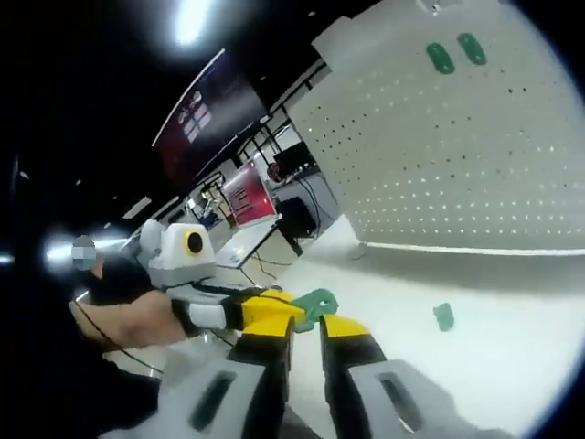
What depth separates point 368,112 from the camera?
0.25 m

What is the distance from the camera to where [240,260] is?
58.9cm

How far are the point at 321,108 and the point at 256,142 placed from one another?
606.5 centimetres

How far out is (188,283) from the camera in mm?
173

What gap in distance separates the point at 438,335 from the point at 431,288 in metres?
0.09

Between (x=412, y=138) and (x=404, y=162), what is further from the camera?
(x=404, y=162)

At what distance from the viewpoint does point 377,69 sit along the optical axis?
19.2 centimetres

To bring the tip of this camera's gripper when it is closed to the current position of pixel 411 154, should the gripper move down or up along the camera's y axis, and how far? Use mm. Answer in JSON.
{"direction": "up", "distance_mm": 164}

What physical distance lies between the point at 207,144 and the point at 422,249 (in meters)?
0.75

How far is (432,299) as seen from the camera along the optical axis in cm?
24.1

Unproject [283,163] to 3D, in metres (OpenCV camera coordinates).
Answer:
(-0.318, -0.971, 2.942)

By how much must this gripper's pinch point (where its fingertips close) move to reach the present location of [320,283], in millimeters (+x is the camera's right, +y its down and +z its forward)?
(29, 86, 326)

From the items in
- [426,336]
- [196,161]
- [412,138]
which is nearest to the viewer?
[426,336]

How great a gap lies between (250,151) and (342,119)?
6452 millimetres

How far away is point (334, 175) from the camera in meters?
0.40

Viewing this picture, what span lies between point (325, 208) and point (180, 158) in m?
2.07

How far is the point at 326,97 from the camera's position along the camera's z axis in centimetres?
28.5

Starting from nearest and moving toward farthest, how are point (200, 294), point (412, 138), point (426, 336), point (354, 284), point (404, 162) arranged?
point (200, 294), point (426, 336), point (412, 138), point (404, 162), point (354, 284)

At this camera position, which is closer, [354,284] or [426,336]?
[426,336]

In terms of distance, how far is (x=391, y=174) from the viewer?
30.1cm

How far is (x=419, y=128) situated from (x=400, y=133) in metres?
0.03

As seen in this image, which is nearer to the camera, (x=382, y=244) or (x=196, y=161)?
(x=382, y=244)

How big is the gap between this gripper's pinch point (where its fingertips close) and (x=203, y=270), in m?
0.14

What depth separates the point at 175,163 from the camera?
70.4cm

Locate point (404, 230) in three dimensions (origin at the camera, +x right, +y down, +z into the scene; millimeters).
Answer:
(203, 11, 354)

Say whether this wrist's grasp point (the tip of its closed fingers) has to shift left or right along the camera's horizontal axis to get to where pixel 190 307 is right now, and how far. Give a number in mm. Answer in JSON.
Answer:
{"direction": "left", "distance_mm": 110}

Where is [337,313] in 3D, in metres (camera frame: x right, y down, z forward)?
(0.065, 0.171, 0.341)
